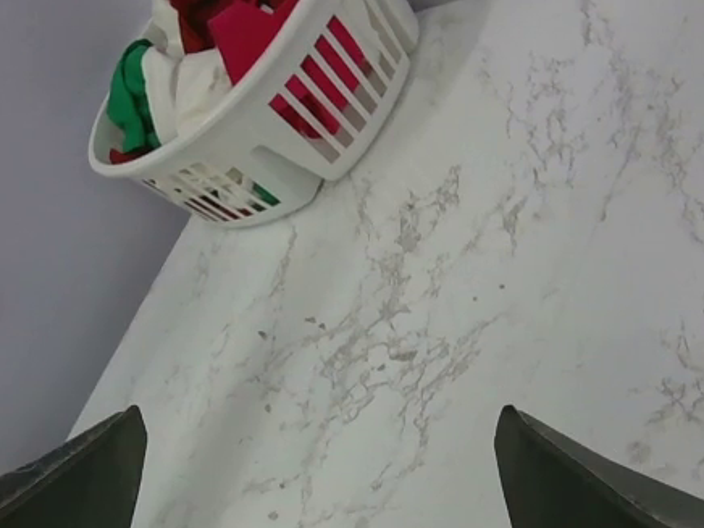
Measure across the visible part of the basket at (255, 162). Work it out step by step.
Real span ~ 32.5 cm
Edges: (152, 188), (412, 13)
Apparent span = sqrt((412 - 152)**2 + (188 - 13)**2) = 313 px
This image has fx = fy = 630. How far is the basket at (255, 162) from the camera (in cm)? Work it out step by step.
Distance = focal length * real span / apparent span = 630 * 32.5 / 313 = 65.4 cm
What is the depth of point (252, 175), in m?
0.631
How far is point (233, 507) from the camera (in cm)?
55.2
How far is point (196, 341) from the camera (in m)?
0.718
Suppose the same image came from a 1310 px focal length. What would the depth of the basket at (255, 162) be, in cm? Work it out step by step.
Distance = focal length * real span / apparent span = 1310 * 32.5 / 313 = 136.0 cm
